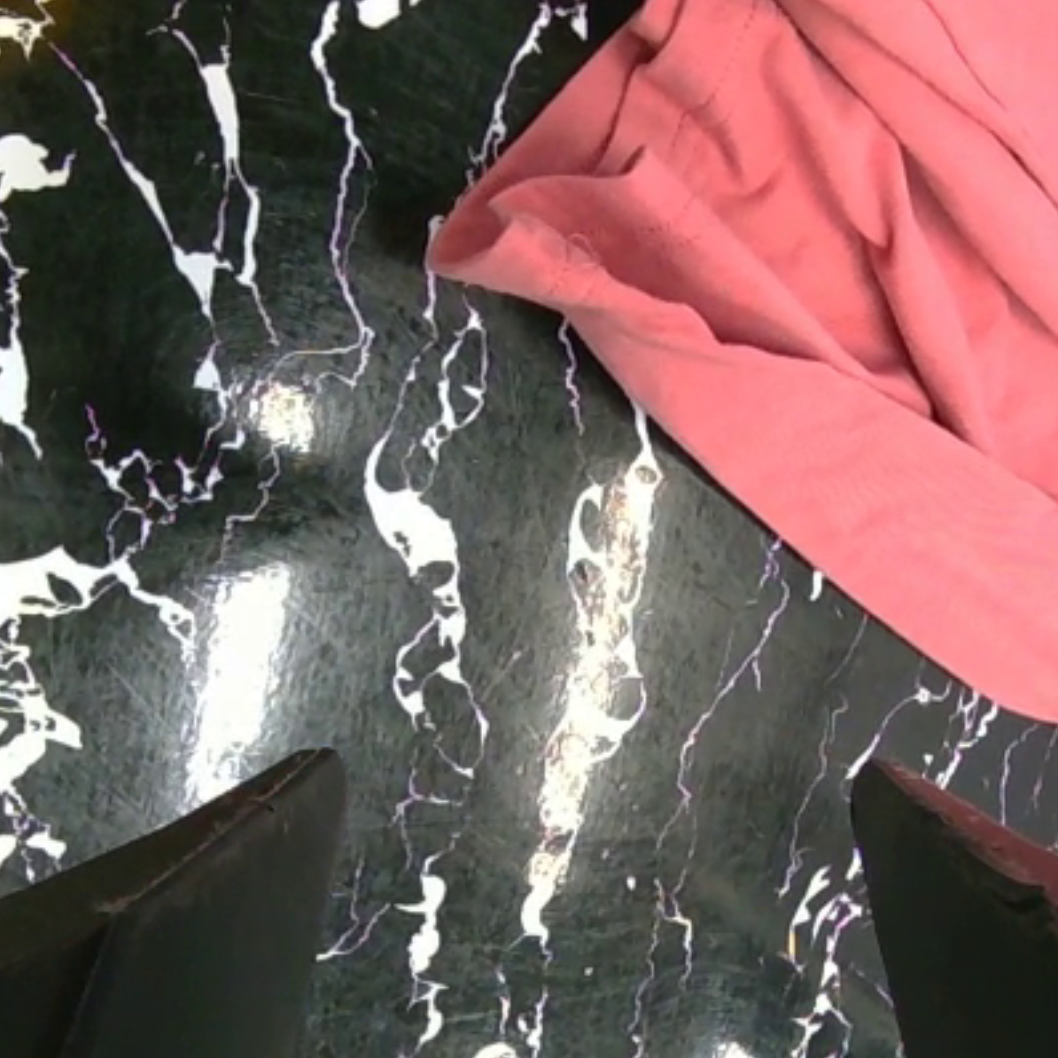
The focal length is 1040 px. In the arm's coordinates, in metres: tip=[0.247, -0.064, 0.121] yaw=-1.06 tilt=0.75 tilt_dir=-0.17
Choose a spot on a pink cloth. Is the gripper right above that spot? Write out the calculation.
Pink cloth: at (1048, 304)
Spot straight below the gripper: (359, 601)
Offset right in the picture ≈ 0.205 m
Offset up in the picture ≈ 0.070 m
Picture right, in the arm's axes = (cos(yaw), sin(yaw)) = (cos(-1.06), sin(-1.06)) = (0.489, -0.872)
Picture up, in the arm's axes = (-sin(yaw), cos(yaw)) = (0.872, 0.489)
Move = offset right × picture right + offset up × picture up = 0.205 × (0.489, -0.872) + 0.070 × (0.872, 0.489) = (0.161, -0.145) m
Goal = tip + move = (0.247, -0.064) + (0.161, -0.145) = (0.408, -0.209) m
Distance to move = √(0.161² + (-0.145)²) = 0.217 m
Lined up (within 0.02 m)? 0.217 ≥ 0.02, so no
